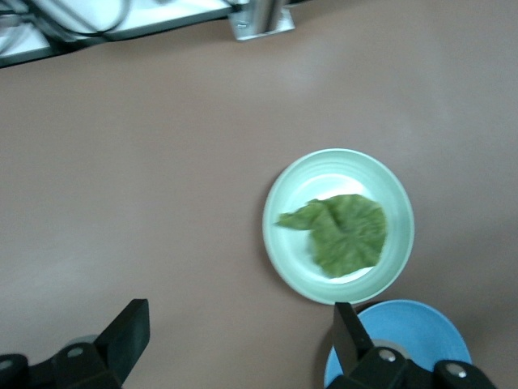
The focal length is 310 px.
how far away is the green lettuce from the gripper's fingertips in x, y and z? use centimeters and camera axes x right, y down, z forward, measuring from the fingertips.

(12.0, -2.7, 24.2)

